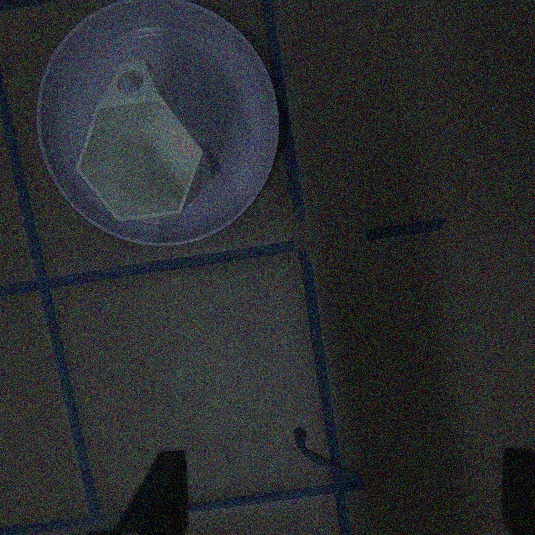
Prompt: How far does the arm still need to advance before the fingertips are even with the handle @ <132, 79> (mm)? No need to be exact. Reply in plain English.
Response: 223 millimetres forward.

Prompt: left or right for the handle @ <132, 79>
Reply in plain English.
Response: Going by the photo, left.

